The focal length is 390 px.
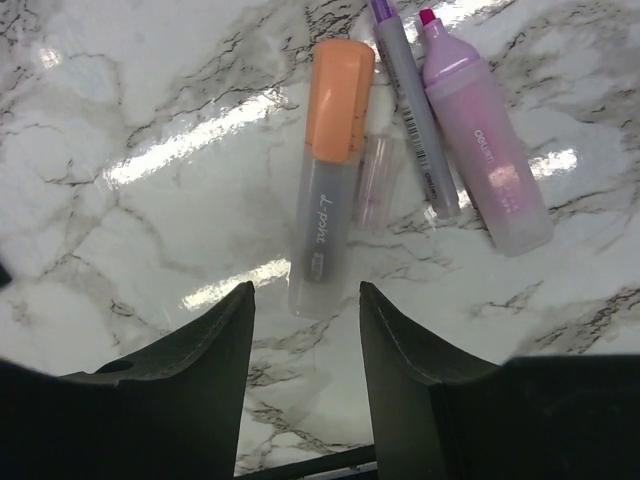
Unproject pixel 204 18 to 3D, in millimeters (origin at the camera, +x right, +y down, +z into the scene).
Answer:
(-49, -92, 160)

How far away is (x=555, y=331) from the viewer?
18.5cm

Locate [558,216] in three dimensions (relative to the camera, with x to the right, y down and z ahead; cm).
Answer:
(10.2, -1.1, 16.8)

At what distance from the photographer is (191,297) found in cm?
20.1

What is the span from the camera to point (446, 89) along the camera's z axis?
14.7cm

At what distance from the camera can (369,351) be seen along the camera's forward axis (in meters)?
0.12

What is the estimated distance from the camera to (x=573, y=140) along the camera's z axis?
0.519ft

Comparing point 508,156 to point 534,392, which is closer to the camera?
point 534,392

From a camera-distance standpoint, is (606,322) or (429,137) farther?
(606,322)

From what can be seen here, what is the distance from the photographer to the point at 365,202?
0.17 metres

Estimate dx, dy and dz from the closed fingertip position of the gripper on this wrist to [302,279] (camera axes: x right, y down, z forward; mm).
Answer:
(-4, -2, 39)

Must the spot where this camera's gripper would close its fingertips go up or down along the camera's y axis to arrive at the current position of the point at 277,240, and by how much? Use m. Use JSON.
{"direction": "up", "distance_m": 0.020}

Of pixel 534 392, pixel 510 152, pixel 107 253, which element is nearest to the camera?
pixel 534 392

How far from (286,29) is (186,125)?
0.06 meters

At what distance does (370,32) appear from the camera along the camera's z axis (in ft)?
0.51

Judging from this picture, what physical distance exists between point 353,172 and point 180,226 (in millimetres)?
88

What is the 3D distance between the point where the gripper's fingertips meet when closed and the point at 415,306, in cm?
6.5

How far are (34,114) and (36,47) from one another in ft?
0.10

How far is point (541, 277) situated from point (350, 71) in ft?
0.41

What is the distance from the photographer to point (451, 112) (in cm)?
15.1

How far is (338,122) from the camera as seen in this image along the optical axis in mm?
151

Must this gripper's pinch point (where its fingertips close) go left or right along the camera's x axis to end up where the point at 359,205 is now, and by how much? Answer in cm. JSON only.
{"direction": "right", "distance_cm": 2.3}

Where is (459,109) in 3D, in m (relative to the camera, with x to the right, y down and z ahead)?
(0.052, -0.050, 0.149)

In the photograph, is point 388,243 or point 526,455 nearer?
point 526,455

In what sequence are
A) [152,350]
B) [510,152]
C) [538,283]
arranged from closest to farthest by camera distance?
[152,350] → [510,152] → [538,283]

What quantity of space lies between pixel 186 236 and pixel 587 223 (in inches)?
7.18

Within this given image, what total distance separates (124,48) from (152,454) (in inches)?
6.61
